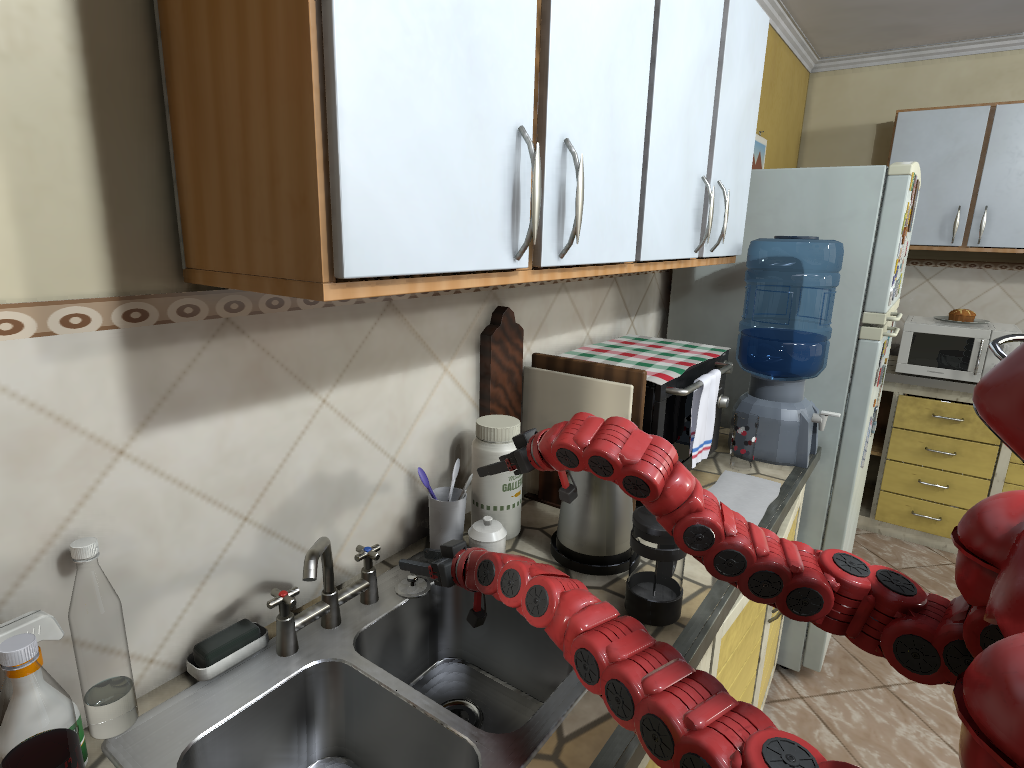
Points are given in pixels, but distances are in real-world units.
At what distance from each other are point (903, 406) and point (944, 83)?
69.09 inches

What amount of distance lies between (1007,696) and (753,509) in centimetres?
106.9

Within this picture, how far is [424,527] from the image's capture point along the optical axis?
1312mm

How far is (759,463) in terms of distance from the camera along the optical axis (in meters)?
1.80

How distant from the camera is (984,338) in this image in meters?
2.81

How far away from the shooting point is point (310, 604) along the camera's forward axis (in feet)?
3.52

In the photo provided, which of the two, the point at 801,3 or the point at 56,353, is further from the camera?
the point at 801,3

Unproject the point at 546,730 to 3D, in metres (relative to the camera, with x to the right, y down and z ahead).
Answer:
(0.047, 0.471, 0.810)

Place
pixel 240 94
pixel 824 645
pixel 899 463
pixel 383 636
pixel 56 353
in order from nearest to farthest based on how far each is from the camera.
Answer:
pixel 240 94 → pixel 56 353 → pixel 383 636 → pixel 824 645 → pixel 899 463

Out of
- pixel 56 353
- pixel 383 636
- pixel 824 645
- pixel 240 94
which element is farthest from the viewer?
pixel 824 645

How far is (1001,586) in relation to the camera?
598mm

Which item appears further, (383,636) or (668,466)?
(383,636)

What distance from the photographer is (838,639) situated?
7.891ft

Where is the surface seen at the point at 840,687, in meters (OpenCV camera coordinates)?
(1.182, 1.092, 2.148)

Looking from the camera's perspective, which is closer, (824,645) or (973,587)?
(973,587)

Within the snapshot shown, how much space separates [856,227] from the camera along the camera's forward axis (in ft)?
5.93

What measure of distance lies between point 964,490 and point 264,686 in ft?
11.09

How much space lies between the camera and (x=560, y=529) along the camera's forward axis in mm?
1237

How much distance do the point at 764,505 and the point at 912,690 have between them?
129.4 centimetres

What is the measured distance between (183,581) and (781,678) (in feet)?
6.95

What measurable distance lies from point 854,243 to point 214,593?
1.91 metres

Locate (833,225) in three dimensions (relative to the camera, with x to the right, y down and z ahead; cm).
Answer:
(99.3, -48.9, 184.3)

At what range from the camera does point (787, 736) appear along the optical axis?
1.941 ft
